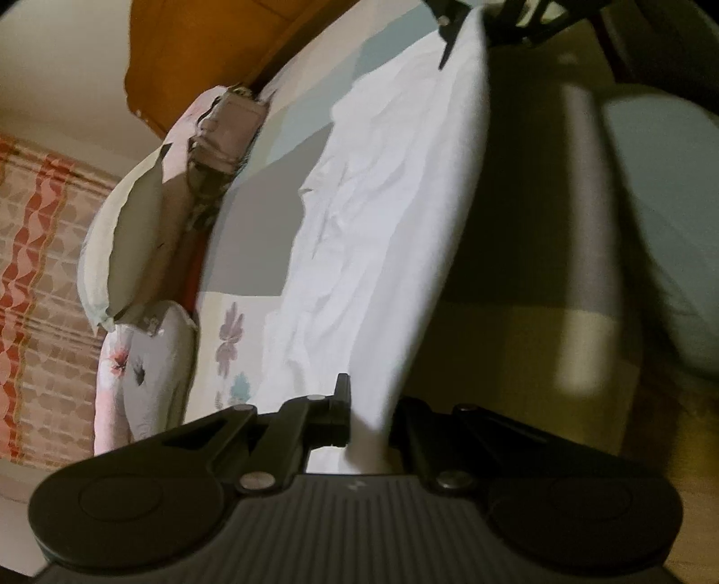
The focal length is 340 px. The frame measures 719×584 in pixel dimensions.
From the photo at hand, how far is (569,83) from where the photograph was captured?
146mm

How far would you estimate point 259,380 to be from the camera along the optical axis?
0.349 m

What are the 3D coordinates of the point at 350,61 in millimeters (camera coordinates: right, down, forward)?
(-8, -373, 421)

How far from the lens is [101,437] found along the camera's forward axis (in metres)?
0.673

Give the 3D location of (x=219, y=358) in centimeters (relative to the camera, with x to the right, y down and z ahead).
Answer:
(-20.3, 8.4, 46.7)

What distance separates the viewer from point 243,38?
2.431 ft

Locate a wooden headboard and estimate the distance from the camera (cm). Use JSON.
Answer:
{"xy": [202, 55], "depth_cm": 82.5}

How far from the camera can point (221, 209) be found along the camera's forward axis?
2.361ft

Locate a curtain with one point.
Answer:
[36,279]

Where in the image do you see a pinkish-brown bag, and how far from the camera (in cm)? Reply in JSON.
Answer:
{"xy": [225, 134], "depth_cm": 69.8}

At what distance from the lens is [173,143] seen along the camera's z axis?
81.6cm

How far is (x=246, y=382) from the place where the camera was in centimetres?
37.7

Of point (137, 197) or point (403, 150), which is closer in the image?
point (403, 150)

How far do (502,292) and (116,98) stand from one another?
2166 millimetres

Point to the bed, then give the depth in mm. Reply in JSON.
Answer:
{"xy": [265, 197], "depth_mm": 498}

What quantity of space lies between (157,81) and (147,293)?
1023 millimetres

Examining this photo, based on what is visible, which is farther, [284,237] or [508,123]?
[284,237]

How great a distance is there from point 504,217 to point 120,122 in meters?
2.385

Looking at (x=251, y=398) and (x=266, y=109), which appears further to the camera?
(x=266, y=109)
